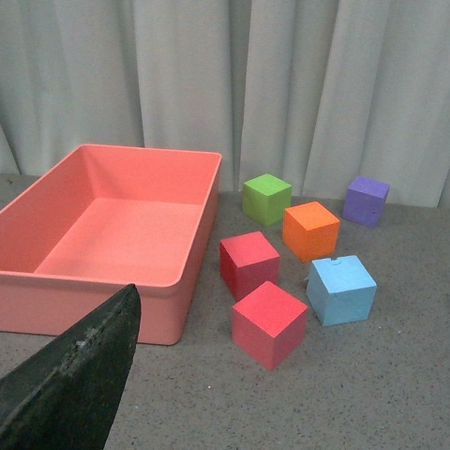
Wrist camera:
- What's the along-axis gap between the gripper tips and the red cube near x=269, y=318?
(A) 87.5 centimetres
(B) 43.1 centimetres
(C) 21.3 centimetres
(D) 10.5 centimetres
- (C) 21.3 centimetres
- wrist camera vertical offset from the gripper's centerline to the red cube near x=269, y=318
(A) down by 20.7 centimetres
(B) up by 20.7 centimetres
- (A) down by 20.7 centimetres
